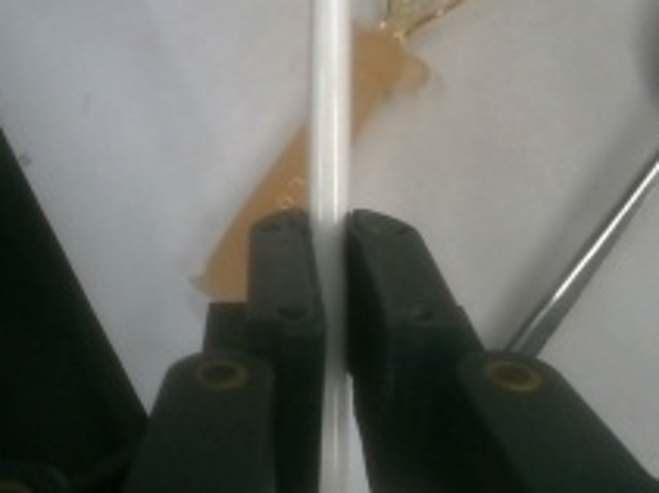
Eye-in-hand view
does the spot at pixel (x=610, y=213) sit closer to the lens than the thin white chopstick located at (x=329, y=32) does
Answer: nope
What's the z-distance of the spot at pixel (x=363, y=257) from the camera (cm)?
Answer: 8.4 cm
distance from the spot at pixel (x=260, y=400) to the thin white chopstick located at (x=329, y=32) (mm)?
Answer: 51 mm
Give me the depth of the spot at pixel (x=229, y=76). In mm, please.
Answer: 176 mm
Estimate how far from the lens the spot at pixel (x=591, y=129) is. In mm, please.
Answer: 185 mm
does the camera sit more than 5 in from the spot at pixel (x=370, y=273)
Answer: nope
